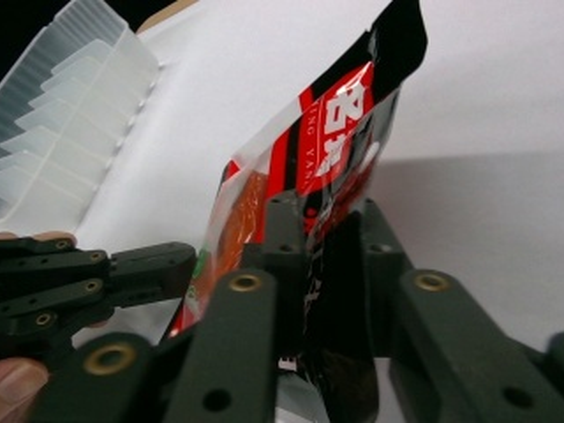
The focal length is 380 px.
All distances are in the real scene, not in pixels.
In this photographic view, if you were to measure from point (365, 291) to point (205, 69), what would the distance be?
310 mm

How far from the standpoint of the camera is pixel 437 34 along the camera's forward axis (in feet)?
0.584

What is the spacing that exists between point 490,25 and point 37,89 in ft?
1.480

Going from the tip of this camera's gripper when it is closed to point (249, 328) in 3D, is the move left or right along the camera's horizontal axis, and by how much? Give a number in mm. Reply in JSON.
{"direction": "left", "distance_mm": 18}

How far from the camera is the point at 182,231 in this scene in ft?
0.770

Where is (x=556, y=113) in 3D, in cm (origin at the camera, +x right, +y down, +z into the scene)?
(9.2, -3.3, 12.4)

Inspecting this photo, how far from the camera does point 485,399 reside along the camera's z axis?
4.4 cm

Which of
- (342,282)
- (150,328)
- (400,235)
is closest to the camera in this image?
(342,282)

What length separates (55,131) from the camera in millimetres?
434

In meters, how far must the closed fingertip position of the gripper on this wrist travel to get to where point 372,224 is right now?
0.027

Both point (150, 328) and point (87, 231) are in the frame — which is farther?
point (87, 231)

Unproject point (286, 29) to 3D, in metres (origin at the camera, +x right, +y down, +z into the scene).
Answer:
(0.004, -0.134, 0.280)

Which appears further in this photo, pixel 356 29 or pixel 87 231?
pixel 87 231

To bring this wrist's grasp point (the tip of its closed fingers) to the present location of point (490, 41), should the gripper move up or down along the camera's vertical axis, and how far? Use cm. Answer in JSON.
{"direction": "up", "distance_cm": 7.8}

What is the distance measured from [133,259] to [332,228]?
12.8 centimetres

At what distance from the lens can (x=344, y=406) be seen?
8.0cm

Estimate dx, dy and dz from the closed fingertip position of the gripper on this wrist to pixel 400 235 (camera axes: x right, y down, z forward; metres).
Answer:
(0.031, 0.002, 0.027)

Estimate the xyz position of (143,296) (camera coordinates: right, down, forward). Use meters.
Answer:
(-0.067, 0.041, 0.187)

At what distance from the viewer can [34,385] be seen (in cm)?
14.2

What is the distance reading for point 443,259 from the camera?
12.4 centimetres

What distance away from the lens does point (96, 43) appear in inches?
16.30

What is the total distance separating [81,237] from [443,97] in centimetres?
29.7

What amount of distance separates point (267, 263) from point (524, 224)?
8.5 cm

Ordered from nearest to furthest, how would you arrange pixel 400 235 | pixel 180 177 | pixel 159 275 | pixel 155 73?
pixel 400 235 → pixel 159 275 → pixel 180 177 → pixel 155 73

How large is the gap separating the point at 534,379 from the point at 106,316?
17.5cm

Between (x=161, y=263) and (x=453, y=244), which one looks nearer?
(x=453, y=244)

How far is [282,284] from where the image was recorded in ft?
0.248
